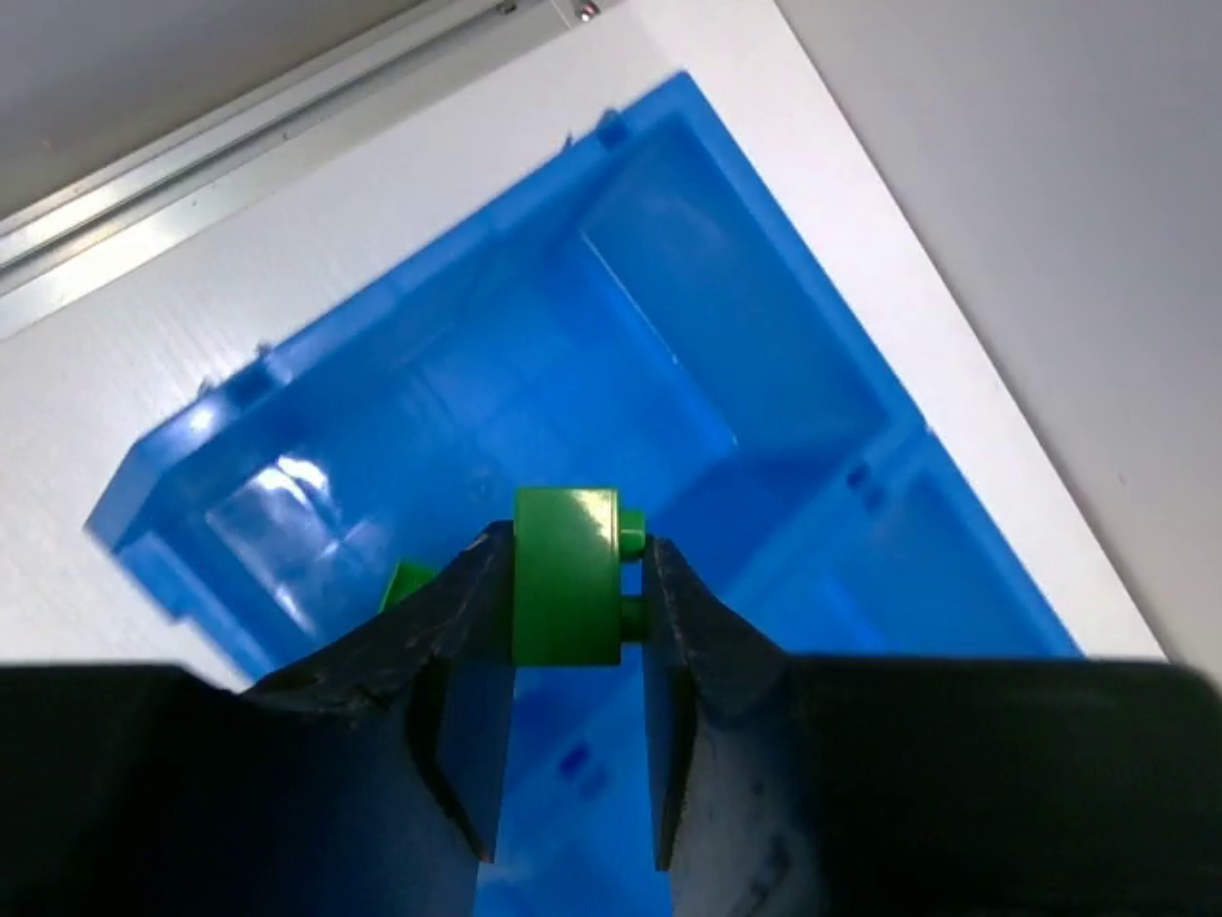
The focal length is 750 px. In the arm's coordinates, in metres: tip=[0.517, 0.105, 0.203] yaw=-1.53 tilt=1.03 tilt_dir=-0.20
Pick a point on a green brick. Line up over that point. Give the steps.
Green brick: pixel (566, 602)
Where the gripper would land: (580, 549)
Offset right in the picture: about -0.007 m
Offset up in the picture: about -0.010 m
Picture right, in the arm's axes = (cos(yaw), sin(yaw)) = (cos(-1.53), sin(-1.53)) = (0.041, -0.999)
Picture up, in the arm's axes = (-sin(yaw), cos(yaw)) = (0.999, 0.041)
Move = offset right * picture right + offset up * picture up = -0.007 * (0.041, -0.999) + (-0.010) * (0.999, 0.041) = (-0.010, 0.007) m
New position = tip + move = (0.517, 0.105) + (-0.010, 0.007) = (0.507, 0.112) m
Length of the move = sqrt((-0.010)^2 + 0.007^2) = 0.012 m
Lined up before moving (within 0.02 m)? 0.012 < 0.02, so yes
